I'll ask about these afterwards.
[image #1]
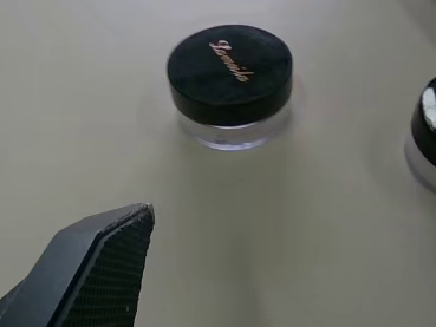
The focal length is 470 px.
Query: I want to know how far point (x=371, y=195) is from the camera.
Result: 17.5 centimeters
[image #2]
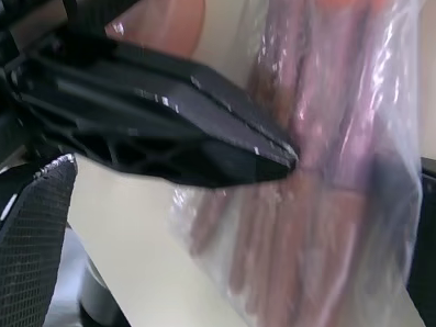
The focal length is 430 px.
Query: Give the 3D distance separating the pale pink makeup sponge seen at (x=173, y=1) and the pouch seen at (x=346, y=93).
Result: 8.4 centimeters
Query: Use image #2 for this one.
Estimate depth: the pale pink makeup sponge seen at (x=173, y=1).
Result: 15.4 centimeters
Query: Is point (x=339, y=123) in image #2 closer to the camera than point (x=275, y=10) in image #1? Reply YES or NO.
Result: YES
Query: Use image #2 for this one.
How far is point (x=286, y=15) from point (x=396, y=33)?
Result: 3.3 centimeters
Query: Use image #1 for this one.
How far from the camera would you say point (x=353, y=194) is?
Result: 17.7 centimeters
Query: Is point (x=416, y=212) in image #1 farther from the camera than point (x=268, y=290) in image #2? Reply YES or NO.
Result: YES
